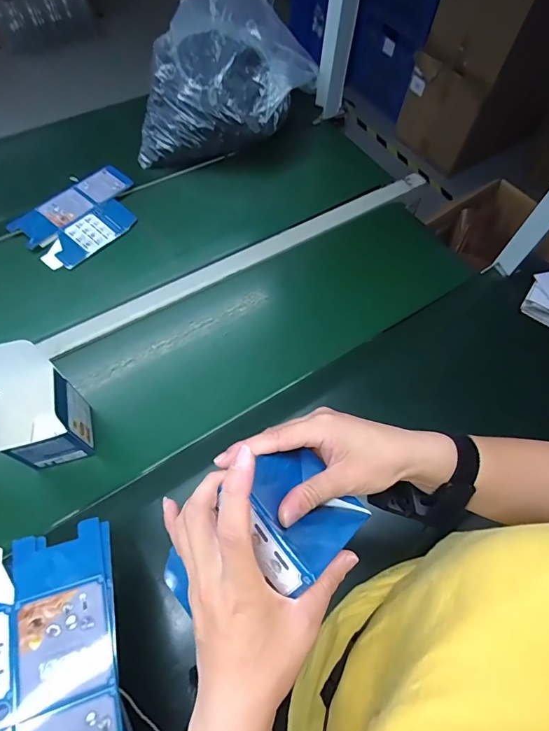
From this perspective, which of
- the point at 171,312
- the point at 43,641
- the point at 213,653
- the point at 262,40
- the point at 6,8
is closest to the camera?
the point at 213,653

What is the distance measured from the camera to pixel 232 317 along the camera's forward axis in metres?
0.71

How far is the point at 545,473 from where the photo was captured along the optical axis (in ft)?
1.02

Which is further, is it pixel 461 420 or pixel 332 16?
pixel 332 16

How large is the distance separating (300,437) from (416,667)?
0.473ft

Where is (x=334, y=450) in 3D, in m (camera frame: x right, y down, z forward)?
(0.043, 0.061, 0.277)

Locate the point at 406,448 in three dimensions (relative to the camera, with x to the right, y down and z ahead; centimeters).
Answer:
(9.6, 6.1, 28.2)

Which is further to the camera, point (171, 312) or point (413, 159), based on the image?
point (413, 159)

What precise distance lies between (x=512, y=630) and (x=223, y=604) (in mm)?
145

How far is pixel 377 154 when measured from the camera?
6.660ft

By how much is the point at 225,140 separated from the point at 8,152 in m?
0.41

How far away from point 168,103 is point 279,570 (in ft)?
2.82

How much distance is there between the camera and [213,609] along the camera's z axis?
0.696ft

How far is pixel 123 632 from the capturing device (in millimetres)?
468

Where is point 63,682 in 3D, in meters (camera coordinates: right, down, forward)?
(-0.184, 0.278, 0.342)

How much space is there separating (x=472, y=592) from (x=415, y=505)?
0.12 meters

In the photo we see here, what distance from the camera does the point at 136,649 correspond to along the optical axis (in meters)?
0.47

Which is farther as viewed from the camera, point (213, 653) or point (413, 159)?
point (413, 159)

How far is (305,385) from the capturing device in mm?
639

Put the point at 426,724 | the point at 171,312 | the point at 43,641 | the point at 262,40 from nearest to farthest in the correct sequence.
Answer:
the point at 426,724
the point at 43,641
the point at 171,312
the point at 262,40

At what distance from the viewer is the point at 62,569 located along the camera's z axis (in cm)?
37.9

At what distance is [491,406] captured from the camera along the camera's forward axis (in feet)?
2.34

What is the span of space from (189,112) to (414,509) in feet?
2.62
